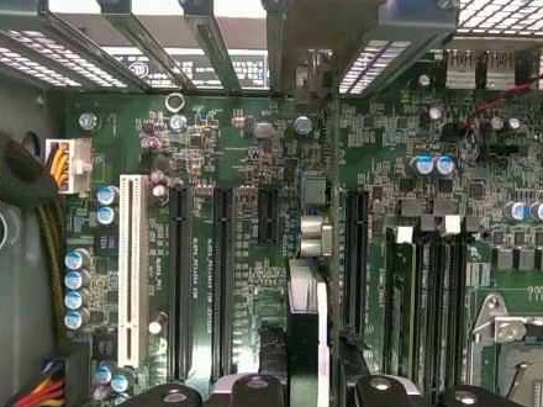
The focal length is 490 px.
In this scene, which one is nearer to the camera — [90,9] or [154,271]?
[90,9]

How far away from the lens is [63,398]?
0.686 ft

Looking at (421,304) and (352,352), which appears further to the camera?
(421,304)

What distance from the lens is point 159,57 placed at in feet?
0.539

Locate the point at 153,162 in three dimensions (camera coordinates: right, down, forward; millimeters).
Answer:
(-55, -19, 228)

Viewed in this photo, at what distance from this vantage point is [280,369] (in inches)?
4.84

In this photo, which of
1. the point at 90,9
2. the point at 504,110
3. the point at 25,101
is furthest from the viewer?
the point at 504,110

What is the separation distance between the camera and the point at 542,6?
6.21 inches

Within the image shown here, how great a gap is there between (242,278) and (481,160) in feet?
0.414

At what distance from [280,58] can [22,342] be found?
159mm

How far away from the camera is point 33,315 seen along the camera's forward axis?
21.6 cm

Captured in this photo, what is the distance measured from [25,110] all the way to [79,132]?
0.028 m

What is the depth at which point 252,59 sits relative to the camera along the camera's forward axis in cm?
16.6

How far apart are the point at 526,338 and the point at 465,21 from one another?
151 mm

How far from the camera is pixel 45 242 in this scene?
224 mm

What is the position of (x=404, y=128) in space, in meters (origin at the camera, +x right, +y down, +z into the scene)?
(0.063, -0.035, 0.227)

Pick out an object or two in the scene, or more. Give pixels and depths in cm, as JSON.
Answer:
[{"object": "gpu", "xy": [307, 360], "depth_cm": 13.2}, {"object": "motherboard", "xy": [533, 213], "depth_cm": 22.3}]

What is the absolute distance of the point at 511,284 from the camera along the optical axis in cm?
22.9
